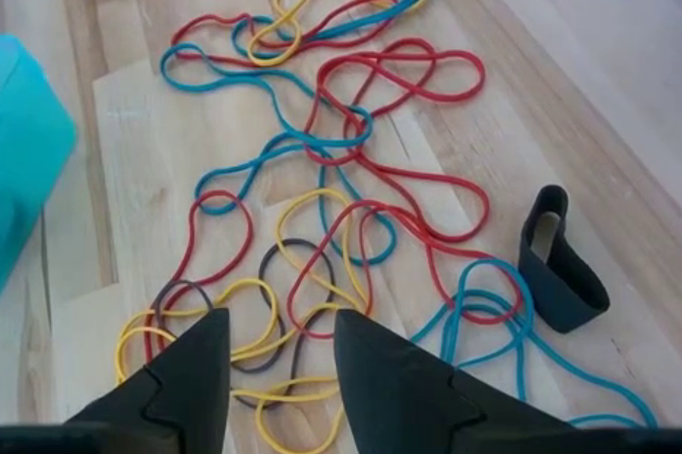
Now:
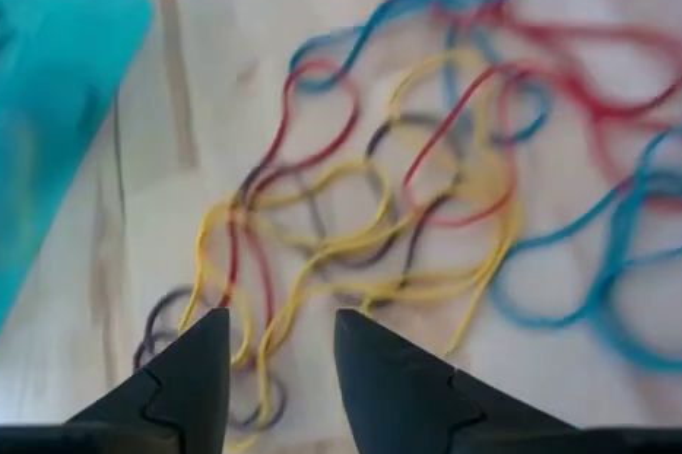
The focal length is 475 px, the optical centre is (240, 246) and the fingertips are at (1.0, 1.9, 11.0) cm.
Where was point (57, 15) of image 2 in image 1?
out of view
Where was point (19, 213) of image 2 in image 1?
out of view
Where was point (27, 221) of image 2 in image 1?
out of view
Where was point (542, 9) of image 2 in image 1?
[390, 157]
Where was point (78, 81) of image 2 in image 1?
[8, 194]
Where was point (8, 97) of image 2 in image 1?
out of view
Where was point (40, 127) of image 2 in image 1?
out of view
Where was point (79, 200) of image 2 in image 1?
[5, 313]
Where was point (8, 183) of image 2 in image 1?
out of view
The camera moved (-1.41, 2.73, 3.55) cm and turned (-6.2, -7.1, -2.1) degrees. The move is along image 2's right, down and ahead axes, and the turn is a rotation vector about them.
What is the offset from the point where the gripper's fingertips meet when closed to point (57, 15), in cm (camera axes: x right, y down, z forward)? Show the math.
Same point in image 1: out of view, so can't triangulate
Estimated depth ≈ 21.6 cm
Right of the camera ≈ -8.4 cm
Down from the camera ≈ -10.7 cm
Offset = (right, down, depth) − fingertips = (-8.4, -10.7, 21.6) − (1.0, 1.9, 11.0) = (-9.4, -12.6, 10.6) cm
Would the fingertips close on that exact spot? no
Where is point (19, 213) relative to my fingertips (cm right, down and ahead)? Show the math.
Same point in image 1: out of view, so can't triangulate
Estimated depth ≈ 23.5 cm
Right of the camera = (x − centre x) × depth / focal length = (19 − 240) × 23.5 / 475 = -10.9 cm
Down from the camera = (y − centre y) × depth / focal length = (213 − 246) × 23.5 / 475 = -1.6 cm
Offset = (right, down, depth) − fingertips = (-10.9, -1.6, 23.5) − (1.0, 1.9, 11.0) = (-11.9, -3.5, 12.5) cm
Would the fingertips close on that exact spot? no
